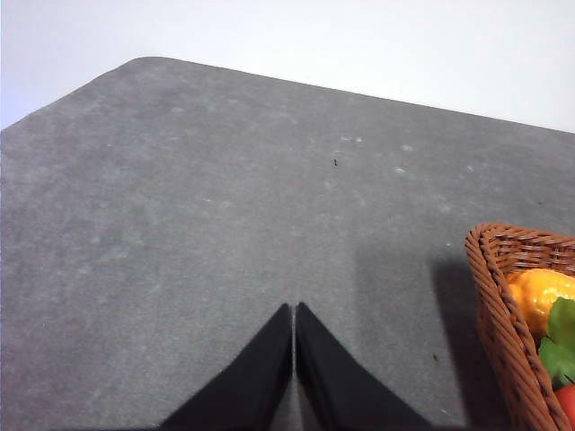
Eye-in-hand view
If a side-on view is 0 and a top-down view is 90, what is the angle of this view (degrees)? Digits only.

34

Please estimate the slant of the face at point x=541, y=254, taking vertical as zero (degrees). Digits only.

21

